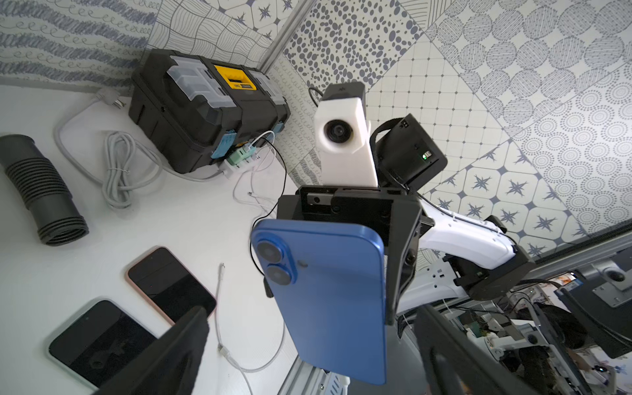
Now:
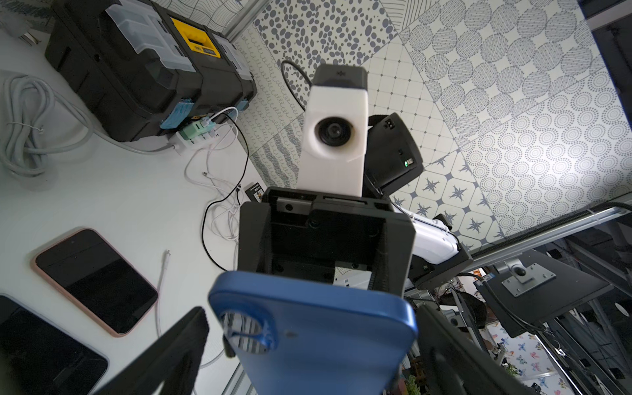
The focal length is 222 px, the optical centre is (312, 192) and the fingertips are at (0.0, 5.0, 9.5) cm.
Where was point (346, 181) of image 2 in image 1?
[360, 174]
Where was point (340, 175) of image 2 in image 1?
[354, 168]
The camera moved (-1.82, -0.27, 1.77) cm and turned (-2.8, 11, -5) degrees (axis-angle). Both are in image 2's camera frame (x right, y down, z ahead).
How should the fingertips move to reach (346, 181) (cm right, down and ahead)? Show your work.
Match in image 1: (360, 174)
Lens distortion: small
Corrected for the turn = (360, 174) rotated by (2.8, -11, 5) degrees = (319, 166)
Shift in x = 319 - 346 = -27 px
Pixels from centre = 319 - 312 = 7 px
Depth = (focal length * move right - pixels from centre * move ahead) / shift = (222 * (-1.82) - 7 * 1.77) / (-27) = (-404.04 - 12.39) / (-27) = -416.43 / (-27) = 15.4 cm
Right of the camera = (x - centre x) * depth / focal length = (346 - 312) * 15.4 / 222 = 2.4 cm
Down from the camera = (y - centre y) * depth / focal length = (181 - 192) * 15.4 / 222 = -0.8 cm
Offset = (right, down, depth) - fingertips = (2.4, -0.8, 15.4) - (0.0, 5.0, 9.5) = (2.4, -5.8, 5.9) cm
Would the fingertips close on that exact spot? no
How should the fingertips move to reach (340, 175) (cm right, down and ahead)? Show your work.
Match in image 1: (354, 168)
Lens distortion: small
Corrected for the turn = (354, 168) rotated by (2.8, -11, 5) degrees = (313, 159)
Shift in x = 313 - 340 = -27 px
Pixels from centre = 313 - 312 = 1 px
Depth = (focal length * move right - pixels from centre * move ahead) / shift = (222 * (-1.82) - 1 * 1.77) / (-27) = (-404.04 - 1.77) / (-27) = -405.81 / (-27) = 15.0 cm
Right of the camera = (x - centre x) * depth / focal length = (340 - 312) * 15.0 / 222 = 1.9 cm
Down from the camera = (y - centre y) * depth / focal length = (175 - 192) * 15.0 / 222 = -1.1 cm
Offset = (right, down, depth) - fingertips = (1.9, -1.1, 15.0) - (0.0, 5.0, 9.5) = (1.9, -6.1, 5.5) cm
Would the fingertips close on that exact spot? no
